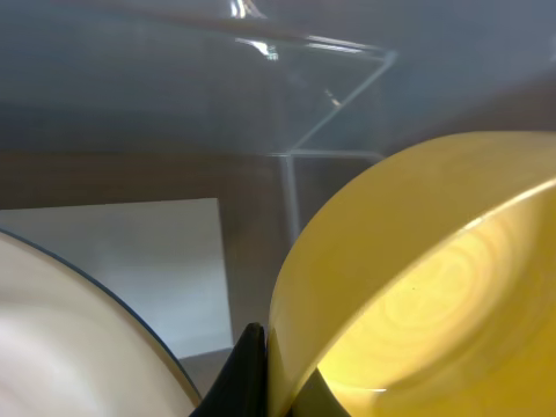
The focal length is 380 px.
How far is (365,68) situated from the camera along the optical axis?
12.0cm

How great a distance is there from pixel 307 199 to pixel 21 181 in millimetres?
135

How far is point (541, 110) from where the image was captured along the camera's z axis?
15.2 cm

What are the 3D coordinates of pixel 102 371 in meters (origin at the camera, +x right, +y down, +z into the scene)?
(-0.052, 0.048, 0.110)

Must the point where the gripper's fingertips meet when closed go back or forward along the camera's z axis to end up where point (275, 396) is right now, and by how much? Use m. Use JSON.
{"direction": "back", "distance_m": 0.030}

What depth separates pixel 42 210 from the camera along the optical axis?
0.506ft

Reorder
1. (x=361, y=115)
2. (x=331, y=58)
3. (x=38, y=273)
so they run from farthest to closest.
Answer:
(x=361, y=115) > (x=331, y=58) > (x=38, y=273)

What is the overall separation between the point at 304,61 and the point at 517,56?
0.070 meters

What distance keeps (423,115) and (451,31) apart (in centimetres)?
6.3

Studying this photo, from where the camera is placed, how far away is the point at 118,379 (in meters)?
0.109

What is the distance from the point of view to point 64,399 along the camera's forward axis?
12.0 centimetres

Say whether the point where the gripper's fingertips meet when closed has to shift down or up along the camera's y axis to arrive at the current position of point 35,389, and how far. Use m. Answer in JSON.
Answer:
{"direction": "down", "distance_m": 0.026}

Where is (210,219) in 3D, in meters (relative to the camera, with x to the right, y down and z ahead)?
(-0.033, 0.005, 0.184)

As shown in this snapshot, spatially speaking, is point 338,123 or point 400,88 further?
point 338,123

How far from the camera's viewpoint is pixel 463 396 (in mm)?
129

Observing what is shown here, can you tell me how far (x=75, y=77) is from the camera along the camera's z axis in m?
0.107

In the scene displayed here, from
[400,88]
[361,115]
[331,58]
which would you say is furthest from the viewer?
[361,115]

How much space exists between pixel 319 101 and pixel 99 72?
0.076 metres

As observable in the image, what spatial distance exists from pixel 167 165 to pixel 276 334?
0.395 ft

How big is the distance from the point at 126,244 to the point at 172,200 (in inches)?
1.13

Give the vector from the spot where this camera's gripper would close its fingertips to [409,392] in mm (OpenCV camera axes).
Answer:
(48, 31, 37)

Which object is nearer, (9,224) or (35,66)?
(35,66)

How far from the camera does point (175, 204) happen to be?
0.178 meters

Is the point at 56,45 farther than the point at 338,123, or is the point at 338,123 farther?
the point at 338,123

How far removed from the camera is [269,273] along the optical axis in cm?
19.4

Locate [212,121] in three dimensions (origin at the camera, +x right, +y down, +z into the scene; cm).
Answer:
(-2.6, -3.5, 15.1)

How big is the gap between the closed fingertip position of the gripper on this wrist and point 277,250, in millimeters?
103
